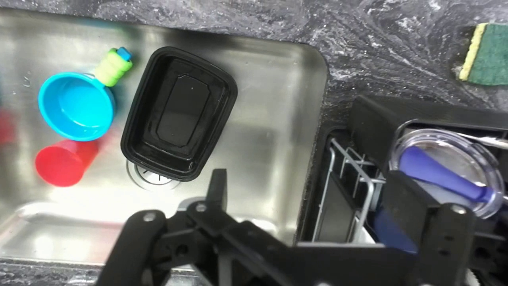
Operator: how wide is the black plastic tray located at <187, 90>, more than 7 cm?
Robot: yes
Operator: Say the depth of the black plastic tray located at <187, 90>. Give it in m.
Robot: 0.536 m
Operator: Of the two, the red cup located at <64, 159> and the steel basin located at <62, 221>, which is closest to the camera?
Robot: the red cup
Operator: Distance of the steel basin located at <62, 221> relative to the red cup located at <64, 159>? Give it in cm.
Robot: 19.4 cm
